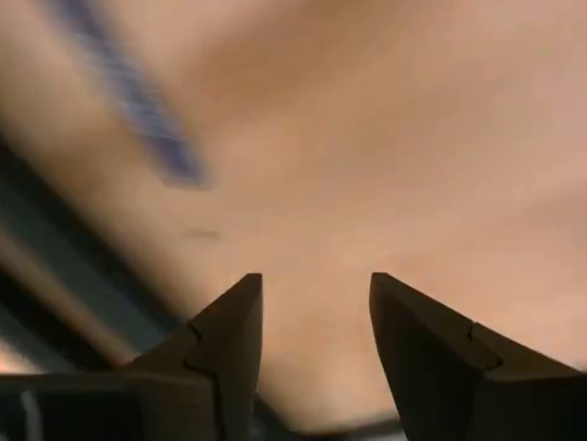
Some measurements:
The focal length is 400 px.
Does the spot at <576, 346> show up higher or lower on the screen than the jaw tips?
The spot at <576, 346> is lower in the shot.
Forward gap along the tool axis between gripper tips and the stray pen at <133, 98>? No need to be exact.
Close to 3 centimeters.
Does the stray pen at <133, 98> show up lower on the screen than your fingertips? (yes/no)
No.
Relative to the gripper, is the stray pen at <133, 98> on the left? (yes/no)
yes
